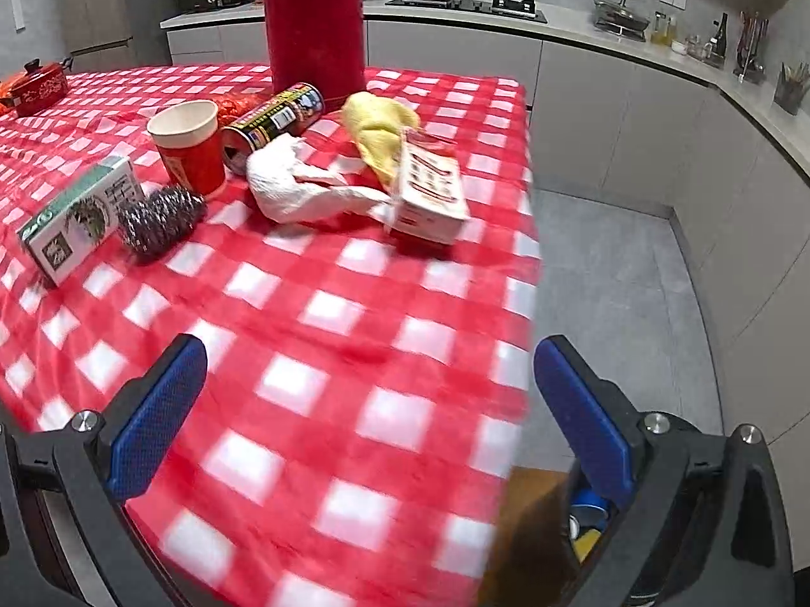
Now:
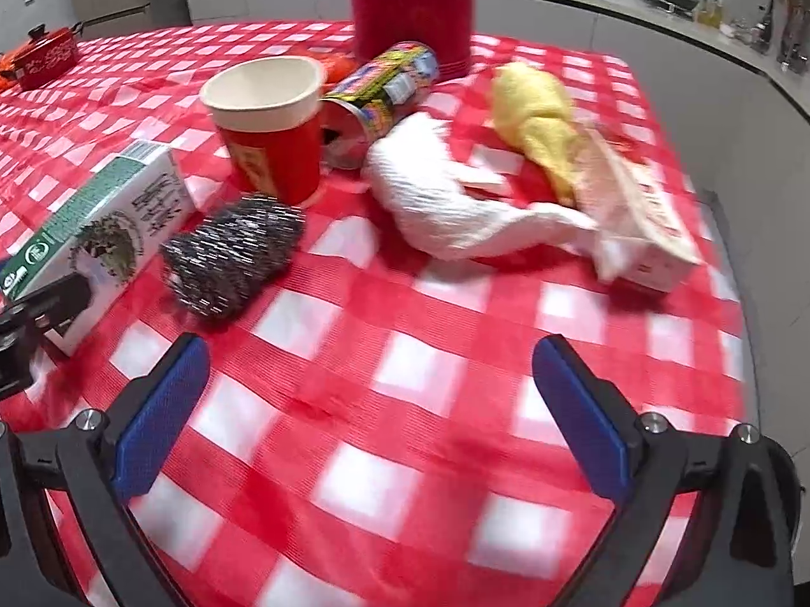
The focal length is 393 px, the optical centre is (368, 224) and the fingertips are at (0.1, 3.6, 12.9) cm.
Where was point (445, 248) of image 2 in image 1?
[278, 214]
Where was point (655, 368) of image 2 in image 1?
[423, 294]
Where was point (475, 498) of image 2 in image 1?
[269, 355]
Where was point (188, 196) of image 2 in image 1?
[140, 191]
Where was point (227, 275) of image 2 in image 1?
[153, 231]
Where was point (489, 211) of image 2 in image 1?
[302, 189]
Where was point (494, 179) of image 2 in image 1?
[332, 175]
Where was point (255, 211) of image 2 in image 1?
[171, 194]
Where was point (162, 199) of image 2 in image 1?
[124, 191]
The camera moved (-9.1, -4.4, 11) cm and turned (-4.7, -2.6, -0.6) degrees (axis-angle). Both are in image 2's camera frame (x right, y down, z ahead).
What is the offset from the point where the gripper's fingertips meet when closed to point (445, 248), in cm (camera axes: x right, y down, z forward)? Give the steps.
Match in image 1: (278, 214)
Lens distortion: small
Corrected for the turn = (278, 214) rotated by (4.7, 2.6, 0.6) degrees = (296, 181)
Disparity in x = 296 - 445 = -149 px
Pixels from centre = 296 - 368 = -72 px
Depth = (focal length * move right - pixels from centre * move ahead) / disparity = (393 * (-9.1) - (-72) * 11) / (-149) = (-3576.3 - (-792)) / (-149) = -2784.3 / (-149) = 18.7 cm
Right of the camera = (x - centre x) * depth / focal length = (445 - 368) * 18.7 / 393 = 3.7 cm
Down from the camera = (y - centre y) * depth / focal length = (248 - 224) * 18.7 / 393 = 1.1 cm
Offset = (right, down, depth) - fingertips = (3.7, 1.1, 18.7) - (0.1, 3.6, 12.9) = (3.6, -2.5, 5.8) cm
If I closed now, would that point be between the fingertips? no
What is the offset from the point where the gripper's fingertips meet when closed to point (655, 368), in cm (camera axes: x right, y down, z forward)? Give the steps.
Match in image 1: (423, 294)
Lens distortion: too large to triangulate
Estimated depth ≈ 14.2 cm
Right of the camera ≈ 13.8 cm
Down from the camera ≈ 7.0 cm
Offset = (right, down, depth) - fingertips = (13.8, 7.0, 14.2) - (0.1, 3.6, 12.9) = (13.7, 3.4, 1.3) cm
If I closed now, would that point be between the fingertips? no
